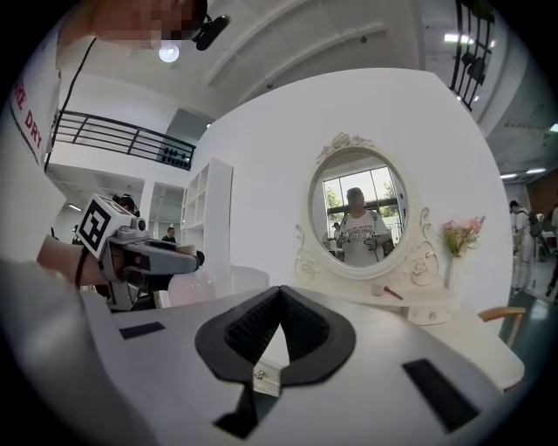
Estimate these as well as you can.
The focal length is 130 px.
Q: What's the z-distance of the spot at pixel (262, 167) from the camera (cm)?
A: That's 100.9 centimetres.
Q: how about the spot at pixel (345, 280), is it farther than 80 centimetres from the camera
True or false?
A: False
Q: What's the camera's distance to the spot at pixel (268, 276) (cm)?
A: Somewhere near 86.0 centimetres.
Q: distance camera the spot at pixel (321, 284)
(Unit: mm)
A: Roughly 604 millimetres.
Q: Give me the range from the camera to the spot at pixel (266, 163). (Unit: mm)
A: Its depth is about 989 millimetres.
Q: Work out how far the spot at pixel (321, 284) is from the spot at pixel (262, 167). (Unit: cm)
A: It comes to 91.5 centimetres.
